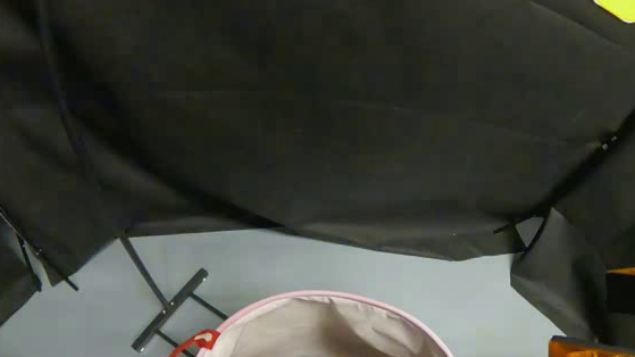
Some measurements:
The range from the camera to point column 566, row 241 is 94 cm.
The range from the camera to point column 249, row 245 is 107 cm.
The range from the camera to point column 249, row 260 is 103 cm.
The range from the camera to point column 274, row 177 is 90 cm.
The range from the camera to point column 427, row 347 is 47 cm.
